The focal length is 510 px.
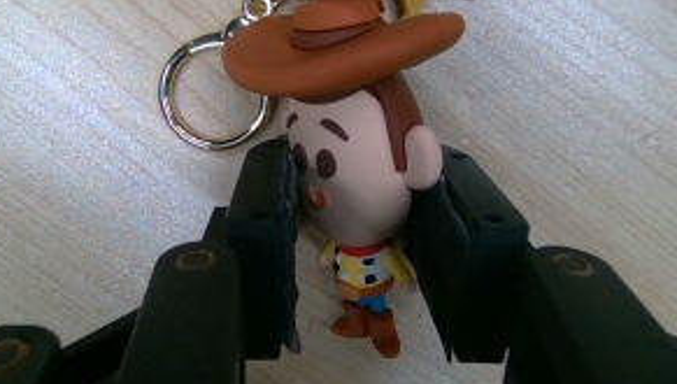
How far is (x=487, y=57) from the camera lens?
0.107m

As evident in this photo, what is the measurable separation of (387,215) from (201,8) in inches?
2.26

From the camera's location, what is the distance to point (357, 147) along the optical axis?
3.08 inches

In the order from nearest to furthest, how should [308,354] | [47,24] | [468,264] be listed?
[468,264] < [47,24] < [308,354]

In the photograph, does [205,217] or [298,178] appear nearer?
[298,178]

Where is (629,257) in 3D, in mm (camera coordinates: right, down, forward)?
(66, 15, 119)

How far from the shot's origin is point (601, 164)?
114 millimetres

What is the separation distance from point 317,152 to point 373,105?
0.012 meters

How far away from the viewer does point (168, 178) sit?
4.22 inches

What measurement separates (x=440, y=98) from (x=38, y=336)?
84mm

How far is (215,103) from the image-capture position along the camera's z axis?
104 millimetres

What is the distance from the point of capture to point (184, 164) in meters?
0.107

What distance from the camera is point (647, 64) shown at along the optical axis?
4.33 inches

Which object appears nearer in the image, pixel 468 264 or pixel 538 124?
pixel 468 264

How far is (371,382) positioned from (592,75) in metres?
0.085

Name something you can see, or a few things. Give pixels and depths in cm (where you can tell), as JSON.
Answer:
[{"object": "small cowboy figure keychain", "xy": [359, 159], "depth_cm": 7.8}, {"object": "metal ring", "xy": [212, 96]}]

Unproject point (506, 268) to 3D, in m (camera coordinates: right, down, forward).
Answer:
(0.024, 0.011, 0.075)

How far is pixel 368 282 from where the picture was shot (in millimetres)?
89
